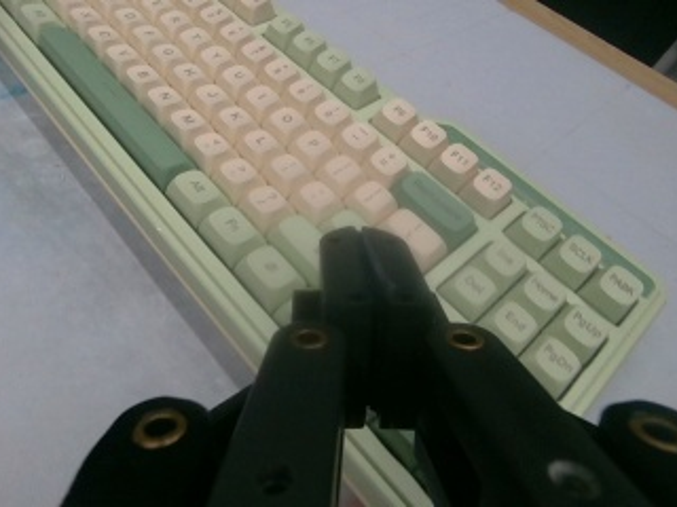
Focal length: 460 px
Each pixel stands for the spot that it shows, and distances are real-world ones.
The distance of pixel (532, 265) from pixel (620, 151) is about 7 in.
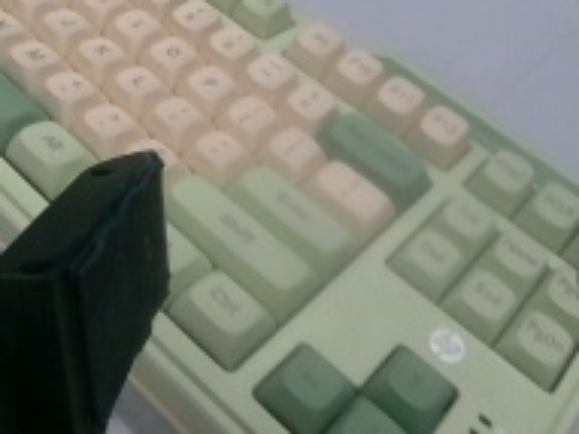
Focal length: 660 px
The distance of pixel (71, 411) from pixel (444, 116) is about 7 in.
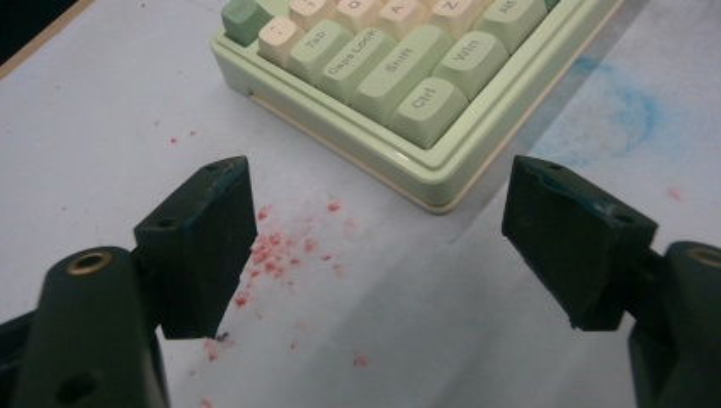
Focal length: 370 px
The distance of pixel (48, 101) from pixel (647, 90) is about 14 in.
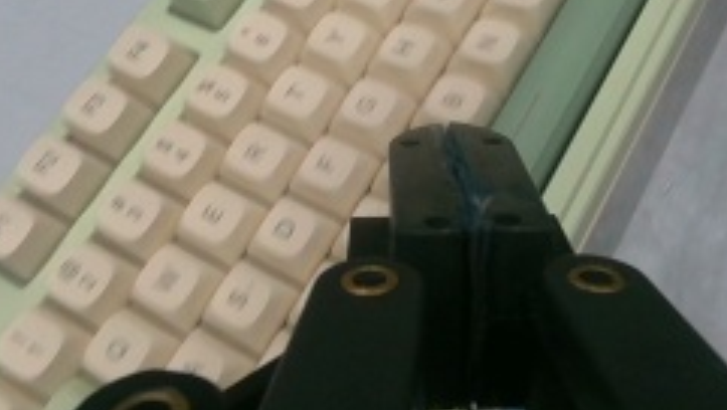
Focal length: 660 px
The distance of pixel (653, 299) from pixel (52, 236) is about 6 in.
